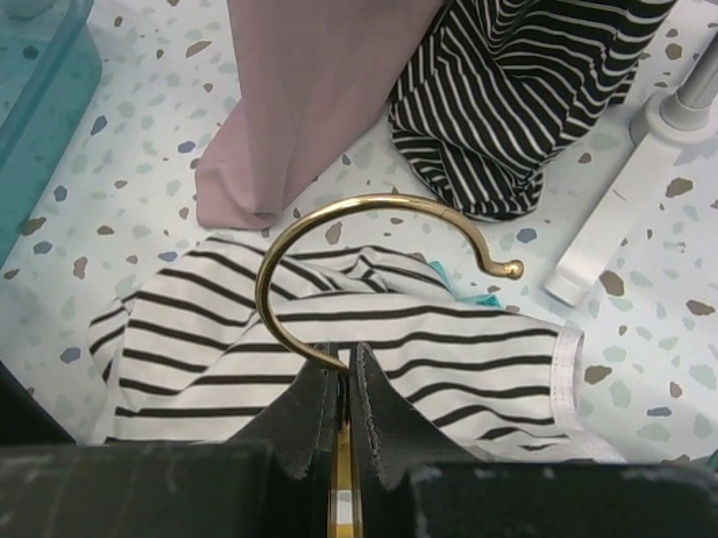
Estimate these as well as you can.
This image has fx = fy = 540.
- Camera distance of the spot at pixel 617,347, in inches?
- 14.9 inches or so.
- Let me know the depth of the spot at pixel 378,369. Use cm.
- Its depth is about 11.7 centimeters.
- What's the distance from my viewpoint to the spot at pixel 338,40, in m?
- Estimated at 0.387 meters.
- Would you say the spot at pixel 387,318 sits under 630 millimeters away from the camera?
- Yes
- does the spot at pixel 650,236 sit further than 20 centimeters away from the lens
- Yes
